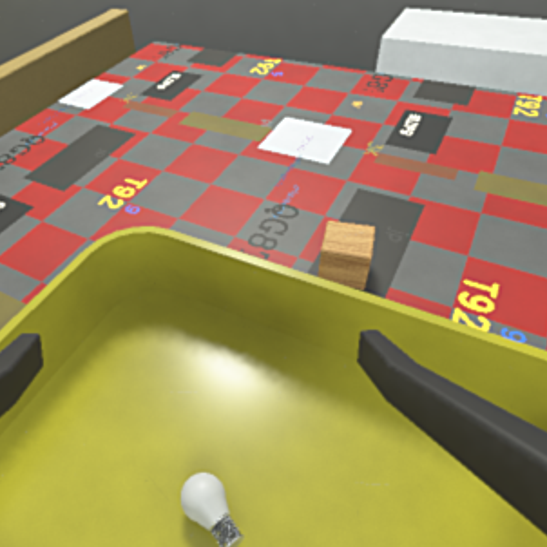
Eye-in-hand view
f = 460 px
Q1. Camera distance of the bin at (288,459) in centimeters? Number only.
A1. 24.6

Q2. At what distance from the camera does the bulb at (211,509) appear in centimeters? Number only.
A2. 20.9

Q3. Estimate depth: the block at (346,254). In centimeters, please. Number only.
A3. 31.5

Q4. I'm trying to tell which is farther from the camera, the spot at (142,151) or the spot at (499,232).
A4. spot at (142,151)

Q5. Estimate how far from the lens the spot at (484,136) is. In centimeters, please. Number only.
A5. 48.1

